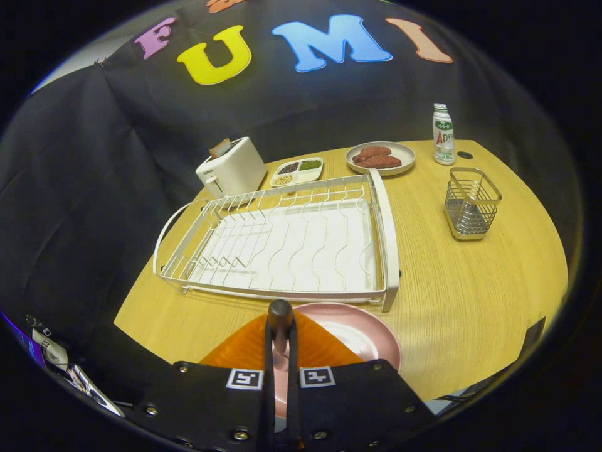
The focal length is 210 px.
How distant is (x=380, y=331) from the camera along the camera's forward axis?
7.83 inches

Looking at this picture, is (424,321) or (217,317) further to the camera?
(217,317)

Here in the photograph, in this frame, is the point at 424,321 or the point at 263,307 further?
the point at 263,307

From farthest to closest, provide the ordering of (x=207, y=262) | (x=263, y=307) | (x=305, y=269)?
(x=207, y=262) → (x=305, y=269) → (x=263, y=307)

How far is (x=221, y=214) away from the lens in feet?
1.754

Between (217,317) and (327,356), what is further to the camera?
(217,317)

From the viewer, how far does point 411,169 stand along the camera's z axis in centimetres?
45.5

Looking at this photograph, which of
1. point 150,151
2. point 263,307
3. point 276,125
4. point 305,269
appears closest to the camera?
point 263,307

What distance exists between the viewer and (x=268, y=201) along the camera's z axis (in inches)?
20.32

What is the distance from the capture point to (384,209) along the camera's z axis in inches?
8.29

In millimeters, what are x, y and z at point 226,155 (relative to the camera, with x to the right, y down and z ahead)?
(-188, -211, 474)

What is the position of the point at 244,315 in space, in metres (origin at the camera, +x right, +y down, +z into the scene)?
(-0.081, 0.153, 0.271)

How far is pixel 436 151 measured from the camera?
1.382 ft

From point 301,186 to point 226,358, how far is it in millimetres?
355

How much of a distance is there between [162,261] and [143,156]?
2.237 feet

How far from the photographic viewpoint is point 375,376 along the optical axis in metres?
0.056

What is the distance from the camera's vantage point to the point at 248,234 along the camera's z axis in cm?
42.4

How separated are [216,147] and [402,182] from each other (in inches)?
19.73

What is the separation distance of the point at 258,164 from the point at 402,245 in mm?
501

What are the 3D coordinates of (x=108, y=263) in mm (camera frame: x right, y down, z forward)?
(-789, 168, 551)

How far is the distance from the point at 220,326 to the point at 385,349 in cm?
23.6

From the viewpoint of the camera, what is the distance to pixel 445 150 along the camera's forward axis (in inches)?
15.40

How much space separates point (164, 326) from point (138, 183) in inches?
31.47
